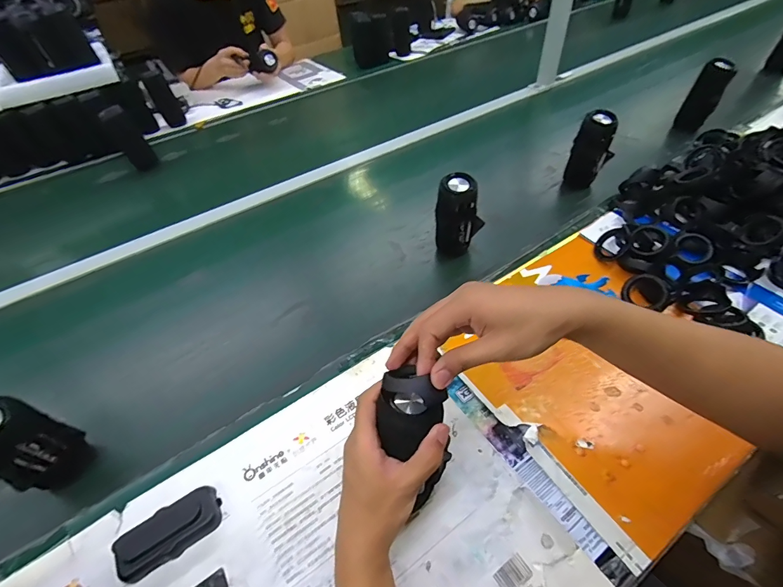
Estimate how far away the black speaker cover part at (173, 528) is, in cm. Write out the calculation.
Edges: (116, 571), (221, 500)
Physical size ≈ 14.1 cm
Size in pixels = √((221 − 116)² + (571 − 500)²) = 127 px
Focal length ≈ 370 px
Depth = focal length × physical size ÷ size in pixels = 370 × 14.1 ÷ 127 = 41.1 cm
